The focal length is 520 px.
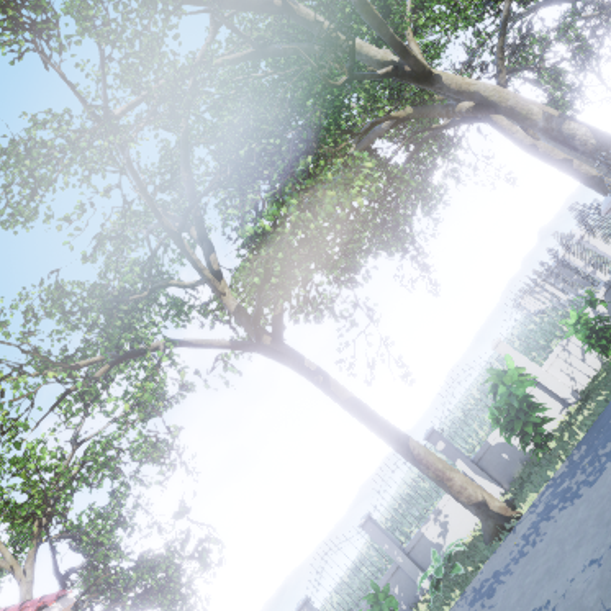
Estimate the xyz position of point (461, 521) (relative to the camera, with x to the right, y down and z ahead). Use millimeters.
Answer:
(4253, 5802, 16349)

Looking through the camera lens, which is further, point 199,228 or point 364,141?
point 199,228

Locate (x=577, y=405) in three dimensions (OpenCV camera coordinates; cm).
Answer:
(707, 240, 1503)

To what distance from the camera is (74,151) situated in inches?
405

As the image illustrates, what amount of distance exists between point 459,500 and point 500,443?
2620 mm

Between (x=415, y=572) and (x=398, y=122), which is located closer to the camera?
(x=398, y=122)

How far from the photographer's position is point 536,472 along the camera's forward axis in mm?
14583

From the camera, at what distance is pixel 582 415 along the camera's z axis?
13770mm

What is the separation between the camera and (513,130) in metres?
15.1

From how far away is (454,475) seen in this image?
1433cm

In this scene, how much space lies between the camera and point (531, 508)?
13088mm

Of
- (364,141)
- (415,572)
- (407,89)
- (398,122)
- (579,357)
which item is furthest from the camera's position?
(407,89)

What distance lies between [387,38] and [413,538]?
45.1 feet

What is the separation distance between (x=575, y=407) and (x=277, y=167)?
35.0 ft

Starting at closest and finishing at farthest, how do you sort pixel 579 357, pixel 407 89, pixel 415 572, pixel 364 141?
pixel 364 141 < pixel 579 357 < pixel 415 572 < pixel 407 89

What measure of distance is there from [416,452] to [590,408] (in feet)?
14.4

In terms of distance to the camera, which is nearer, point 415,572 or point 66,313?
point 66,313

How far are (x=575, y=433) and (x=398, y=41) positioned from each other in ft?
33.5

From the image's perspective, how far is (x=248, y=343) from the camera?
1486 centimetres

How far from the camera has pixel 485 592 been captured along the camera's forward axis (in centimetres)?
1219

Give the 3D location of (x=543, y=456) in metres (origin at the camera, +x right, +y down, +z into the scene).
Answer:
(6.09, 3.69, 15.03)

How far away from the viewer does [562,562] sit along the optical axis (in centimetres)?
944

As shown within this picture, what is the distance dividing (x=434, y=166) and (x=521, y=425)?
26.1 meters
